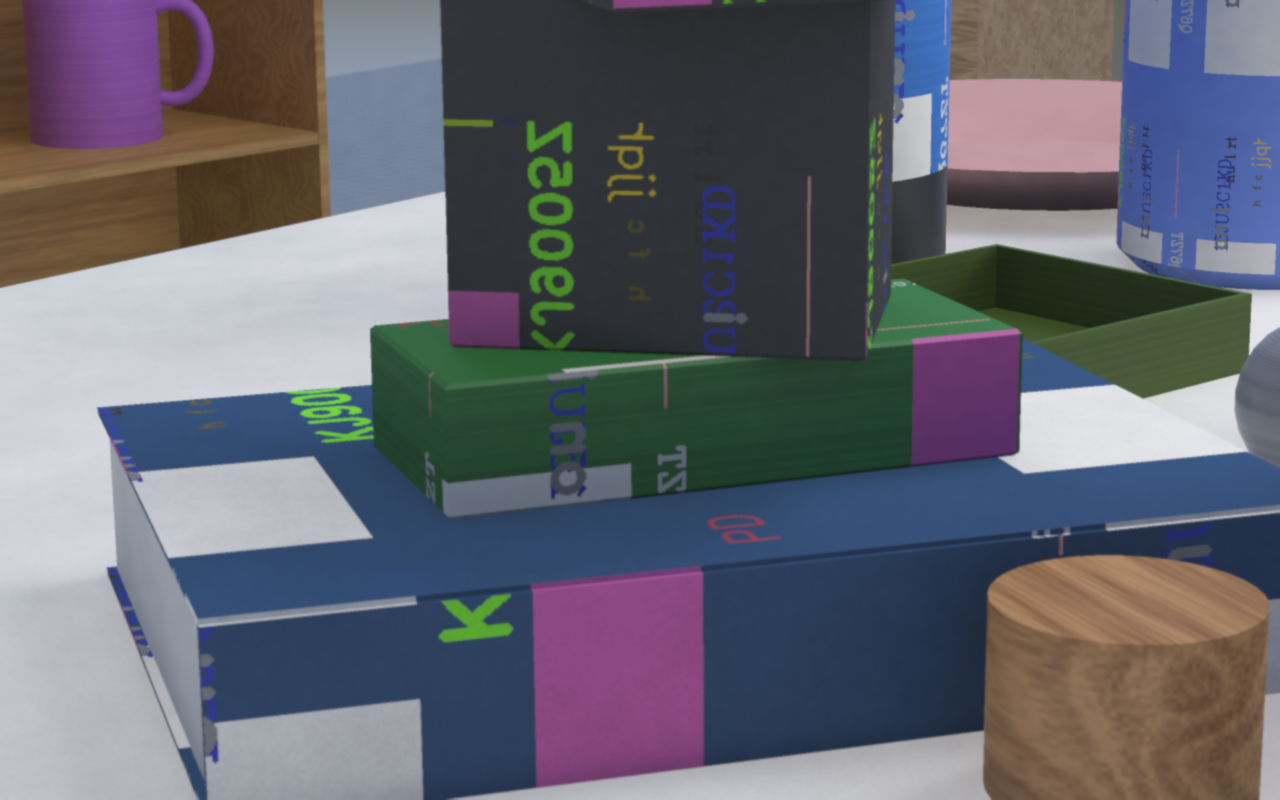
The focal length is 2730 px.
Say whether the box at pixel x=689, y=412 is located less than 100 cm from the camera that shot this. Write 1 for yes and 0 for no. -> 1
what is distance of the cylinder at pixel x=1124, y=682 to the camera
Round it. -> around 42 cm
Is it more than 40 cm from the camera to pixel x=896, y=183? Write 1 for yes and 0 for no. -> 1
does pixel x=929, y=6 sit further than 200 cm away from the lens
Write 1 for yes and 0 for no. -> 0
Please report the distance between the lens and pixel x=92, y=203. Round it. -> around 194 cm
I'd like the distance from the camera to pixel x=683, y=193. Round it. -> around 48 cm
distance camera pixel x=478, y=19
Round it. -> around 47 cm
Where along the depth axis is pixel x=50, y=745, counting from the camera? Round it. -> around 47 cm
